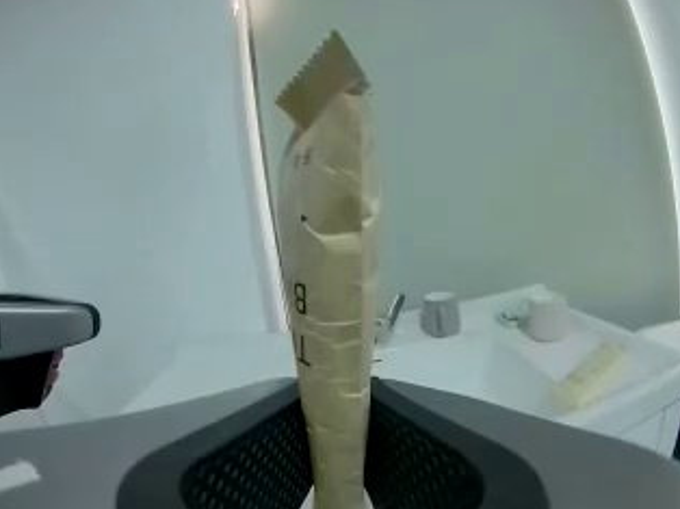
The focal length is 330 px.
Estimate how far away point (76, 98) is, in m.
0.803
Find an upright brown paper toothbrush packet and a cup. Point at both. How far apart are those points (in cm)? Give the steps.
Upright brown paper toothbrush packet: at (328, 328), depth ≈ 7.7 cm
Cup: at (440, 312), depth ≈ 71.5 cm
Difference in the image plane ≈ 27.9 cm
Depth difference = 71.5 - 7.7 = 63.8 cm
Total distance = √(difference in the image plane² + depth difference²) = √(27.9² + 63.8²) = 69.6 cm
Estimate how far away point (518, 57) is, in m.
0.940
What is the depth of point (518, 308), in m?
0.770
